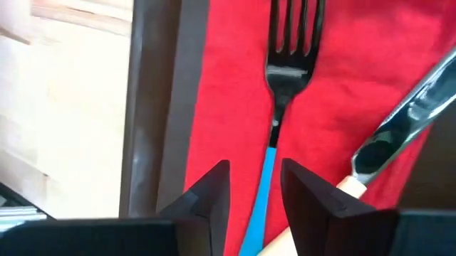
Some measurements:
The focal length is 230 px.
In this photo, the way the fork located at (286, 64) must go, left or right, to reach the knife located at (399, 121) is right.
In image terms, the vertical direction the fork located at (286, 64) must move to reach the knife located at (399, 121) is down.
